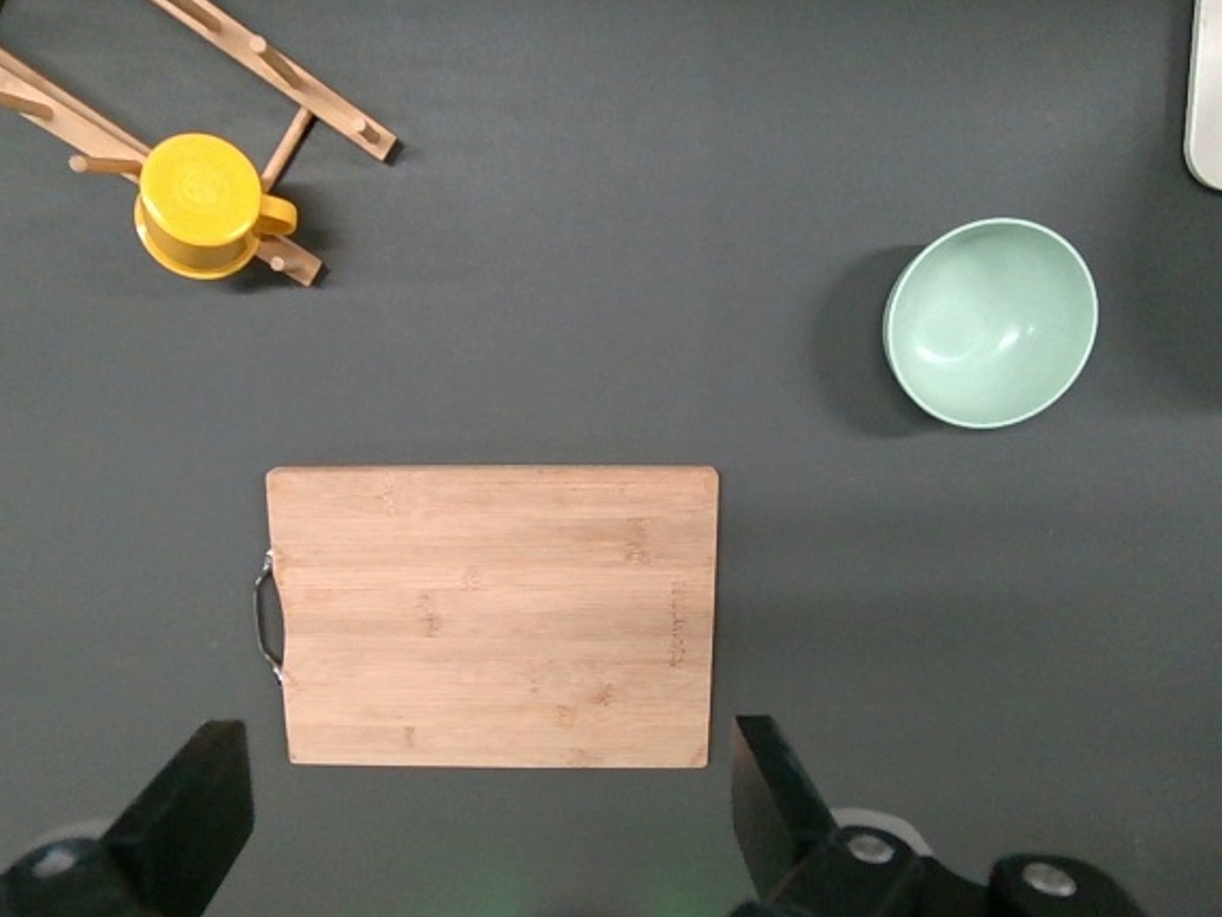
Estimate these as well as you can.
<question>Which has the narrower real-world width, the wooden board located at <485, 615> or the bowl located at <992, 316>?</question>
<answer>bowl</answer>
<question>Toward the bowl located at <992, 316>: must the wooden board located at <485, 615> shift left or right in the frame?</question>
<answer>right</answer>
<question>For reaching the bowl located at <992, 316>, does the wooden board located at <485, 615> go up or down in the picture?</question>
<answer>up</answer>
